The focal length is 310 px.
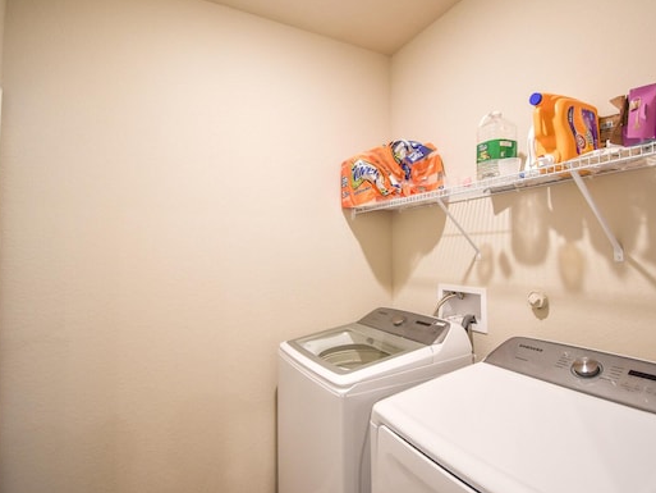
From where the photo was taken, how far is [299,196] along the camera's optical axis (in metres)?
1.84

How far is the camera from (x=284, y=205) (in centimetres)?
180

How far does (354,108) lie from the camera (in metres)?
2.05

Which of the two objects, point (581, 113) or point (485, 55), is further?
point (485, 55)

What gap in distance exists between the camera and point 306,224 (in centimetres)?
186

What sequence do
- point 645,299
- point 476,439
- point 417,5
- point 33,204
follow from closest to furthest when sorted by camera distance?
point 476,439 → point 645,299 → point 33,204 → point 417,5

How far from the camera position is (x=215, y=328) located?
163 cm

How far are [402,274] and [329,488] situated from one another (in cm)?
123

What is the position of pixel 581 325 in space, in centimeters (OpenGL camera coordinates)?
(95, -30, -117)

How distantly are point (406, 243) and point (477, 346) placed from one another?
0.73 m

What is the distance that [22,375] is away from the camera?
1308mm

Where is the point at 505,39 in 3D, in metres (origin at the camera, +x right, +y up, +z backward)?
(0.82, 0.96, -1.44)

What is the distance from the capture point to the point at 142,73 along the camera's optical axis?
5.00 ft

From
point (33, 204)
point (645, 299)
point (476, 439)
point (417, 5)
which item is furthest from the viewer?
point (417, 5)

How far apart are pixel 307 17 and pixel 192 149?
39.8 inches

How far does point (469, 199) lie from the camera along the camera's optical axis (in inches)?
63.2

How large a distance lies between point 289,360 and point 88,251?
102 cm

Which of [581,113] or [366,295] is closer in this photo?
[581,113]

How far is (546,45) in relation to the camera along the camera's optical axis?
1.29 m

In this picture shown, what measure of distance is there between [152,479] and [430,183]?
1994 mm

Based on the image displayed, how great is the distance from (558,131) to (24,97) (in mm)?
2077

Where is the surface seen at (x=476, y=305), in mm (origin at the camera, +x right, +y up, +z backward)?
(746, -296, -1568)

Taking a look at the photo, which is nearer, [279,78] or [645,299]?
[645,299]
